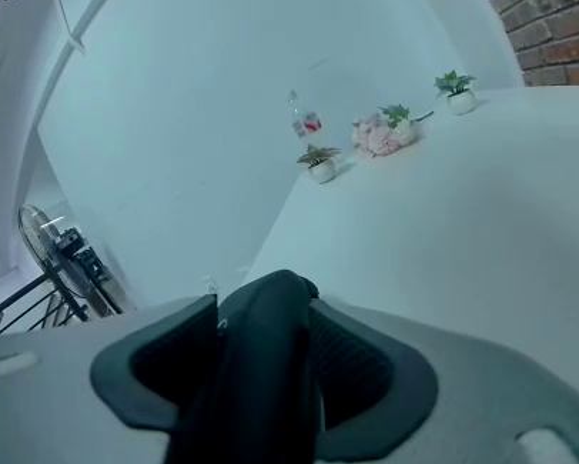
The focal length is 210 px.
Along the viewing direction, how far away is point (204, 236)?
Roughly 103.9cm.
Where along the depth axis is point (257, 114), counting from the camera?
It's 72.2cm away.
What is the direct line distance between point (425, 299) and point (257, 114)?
Roughly 79.0cm.
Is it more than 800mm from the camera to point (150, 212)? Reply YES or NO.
YES.
